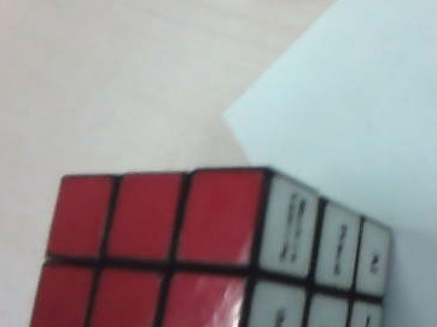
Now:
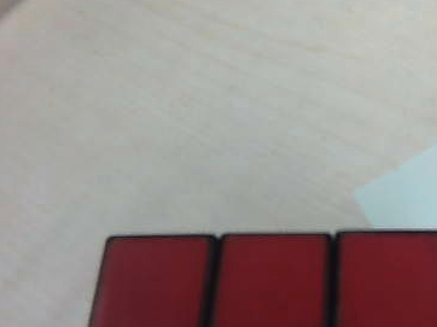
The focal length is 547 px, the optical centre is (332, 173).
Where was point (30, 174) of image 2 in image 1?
[34, 116]
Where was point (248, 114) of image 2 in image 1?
[164, 31]
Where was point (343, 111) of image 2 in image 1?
[230, 10]
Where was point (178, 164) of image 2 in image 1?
[122, 85]
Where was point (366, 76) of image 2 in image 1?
out of view
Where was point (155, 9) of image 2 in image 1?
out of view
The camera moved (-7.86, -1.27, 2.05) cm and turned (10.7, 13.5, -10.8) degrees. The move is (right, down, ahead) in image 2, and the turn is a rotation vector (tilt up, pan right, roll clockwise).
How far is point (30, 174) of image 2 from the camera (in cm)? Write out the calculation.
In image 1: (34, 116)
Lens distortion: small
Without the rotation = (34, 116) rotated by (-10.7, -13.5, 10.8) degrees = (-146, 140)
Disparity in x = -146 − 30 = -176 px
Pixels from centre = -146 − 332 = -478 px
Depth = (focal length × move right − pixels from centre × move ahead) ÷ disparity = (547 × (-7.86) − (-478) × 2.05) ÷ (-176) = (-4299.42 − (-979.9)) ÷ (-176) = -3319.52 ÷ (-176) = 18.9 cm
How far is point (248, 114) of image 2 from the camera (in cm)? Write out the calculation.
In image 1: (164, 31)
Lens distortion: small
Without the rotation = (164, 31) rotated by (-10.7, -13.5, 10.8) degrees = (42, 84)
Disparity in x = 42 − 248 = -206 px
Pixels from centre = 42 − 332 = -290 px
Depth = (focal length × move right − pixels from centre × move ahead) ÷ disparity = (547 × (-7.86) − (-290) × 2.05) ÷ (-206) = (-4299.42 − (-594.5)) ÷ (-206) = -3704.92 ÷ (-206) = 18.0 cm
